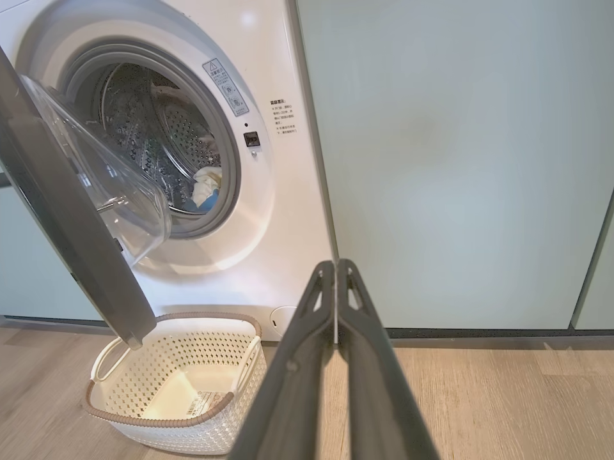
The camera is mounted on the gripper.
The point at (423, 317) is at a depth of 0.58 m.
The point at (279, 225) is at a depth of 0.54 m.
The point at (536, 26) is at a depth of 0.32 m.
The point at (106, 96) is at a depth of 0.61 m.
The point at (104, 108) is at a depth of 0.62 m.
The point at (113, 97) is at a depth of 0.68 m.
